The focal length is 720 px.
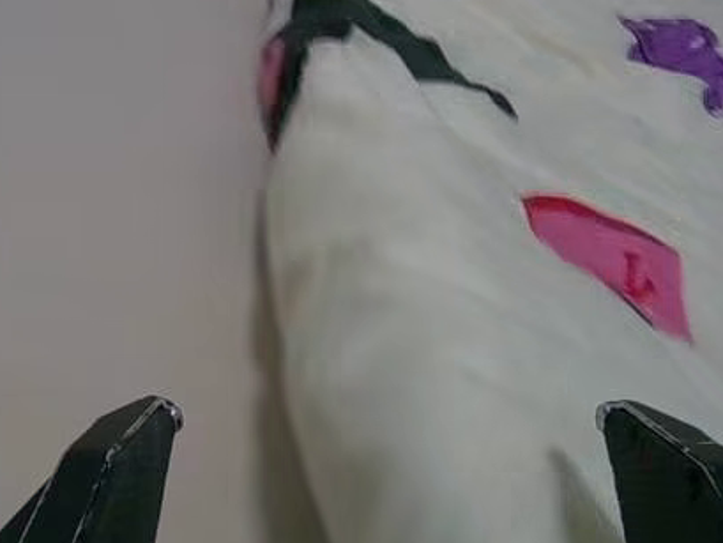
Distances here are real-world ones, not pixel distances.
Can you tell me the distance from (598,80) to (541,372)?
0.312m

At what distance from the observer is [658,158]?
37.3 centimetres

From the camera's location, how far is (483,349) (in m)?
0.155

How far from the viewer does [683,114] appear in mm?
431

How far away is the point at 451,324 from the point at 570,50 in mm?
328

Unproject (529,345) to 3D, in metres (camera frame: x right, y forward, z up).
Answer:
(0.038, 0.163, -0.017)

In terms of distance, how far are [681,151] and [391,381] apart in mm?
303

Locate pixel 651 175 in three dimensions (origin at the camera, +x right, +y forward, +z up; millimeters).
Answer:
(140, 354, 46)

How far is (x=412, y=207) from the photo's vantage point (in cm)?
20.4

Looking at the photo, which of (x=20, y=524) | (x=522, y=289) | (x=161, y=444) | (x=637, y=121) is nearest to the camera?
(x=20, y=524)

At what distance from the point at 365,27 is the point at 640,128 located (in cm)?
16.6

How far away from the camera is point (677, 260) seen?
11.75 inches

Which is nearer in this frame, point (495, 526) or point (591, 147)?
point (495, 526)

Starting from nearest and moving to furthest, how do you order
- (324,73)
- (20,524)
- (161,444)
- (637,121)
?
1. (20,524)
2. (161,444)
3. (324,73)
4. (637,121)

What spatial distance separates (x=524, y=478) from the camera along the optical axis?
127 millimetres

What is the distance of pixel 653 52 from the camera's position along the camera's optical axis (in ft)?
1.608

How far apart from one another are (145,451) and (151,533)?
0.012 metres

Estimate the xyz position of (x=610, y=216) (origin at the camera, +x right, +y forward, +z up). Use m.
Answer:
(0.105, 0.306, 0.023)

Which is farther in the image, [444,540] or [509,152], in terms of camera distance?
[509,152]

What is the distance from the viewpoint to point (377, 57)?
303 millimetres

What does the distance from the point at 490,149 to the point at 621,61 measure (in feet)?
0.639

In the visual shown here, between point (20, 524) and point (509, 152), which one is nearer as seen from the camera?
point (20, 524)

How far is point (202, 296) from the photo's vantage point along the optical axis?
301 mm
